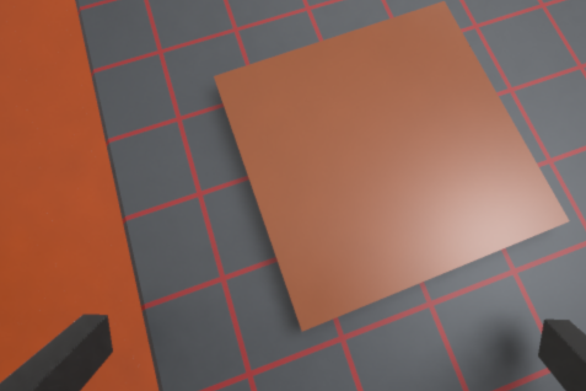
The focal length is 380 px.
To line the gripper up with the tile in its own frame, it must move 4.0 cm up.
The Euclidean distance from the gripper fingertips to pixel column 467, row 151 is 6.7 cm.
Measured sideways from the fingers, the position of the tile is 1.7 cm to the right.
Along the tool axis, the tile sits beyond the tool tip by 2.8 cm.
